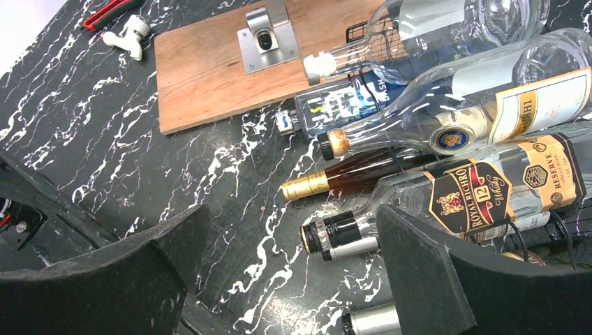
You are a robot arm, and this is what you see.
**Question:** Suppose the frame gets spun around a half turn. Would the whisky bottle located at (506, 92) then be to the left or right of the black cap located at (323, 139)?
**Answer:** left

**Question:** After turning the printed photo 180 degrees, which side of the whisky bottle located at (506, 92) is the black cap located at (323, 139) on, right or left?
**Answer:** right

